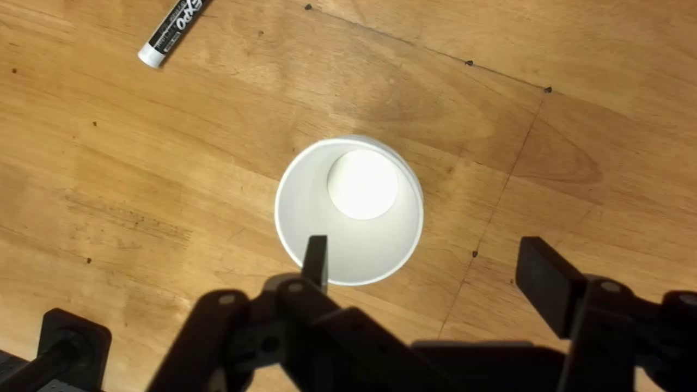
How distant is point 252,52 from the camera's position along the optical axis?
0.357 m

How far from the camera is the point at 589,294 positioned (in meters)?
0.114

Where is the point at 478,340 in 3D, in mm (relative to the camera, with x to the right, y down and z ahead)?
(124, 136, 385)

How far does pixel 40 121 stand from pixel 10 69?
0.180ft

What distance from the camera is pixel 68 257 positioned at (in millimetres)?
425

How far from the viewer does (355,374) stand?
0.274 feet

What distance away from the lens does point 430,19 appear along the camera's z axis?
33.3 centimetres

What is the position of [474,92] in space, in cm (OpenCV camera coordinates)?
(10.6, -9.0, 34.1)

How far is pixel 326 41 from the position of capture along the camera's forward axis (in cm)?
34.7

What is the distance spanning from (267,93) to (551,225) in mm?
280

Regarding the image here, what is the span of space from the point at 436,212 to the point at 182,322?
28.9cm

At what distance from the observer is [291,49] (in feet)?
1.155

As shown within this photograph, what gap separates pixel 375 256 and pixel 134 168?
0.271m

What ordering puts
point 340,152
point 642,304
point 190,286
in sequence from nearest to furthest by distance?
1. point 642,304
2. point 340,152
3. point 190,286

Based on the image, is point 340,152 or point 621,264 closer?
point 340,152

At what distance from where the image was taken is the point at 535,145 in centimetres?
34.3

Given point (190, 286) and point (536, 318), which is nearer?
point (536, 318)

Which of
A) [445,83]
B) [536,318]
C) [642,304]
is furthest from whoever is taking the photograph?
[536,318]

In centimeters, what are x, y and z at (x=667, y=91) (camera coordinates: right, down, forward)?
(25.5, -8.6, 32.1)

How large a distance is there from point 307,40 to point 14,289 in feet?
1.379

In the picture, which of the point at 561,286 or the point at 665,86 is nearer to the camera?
the point at 561,286

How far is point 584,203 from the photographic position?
0.347m

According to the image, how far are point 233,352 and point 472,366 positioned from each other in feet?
0.191
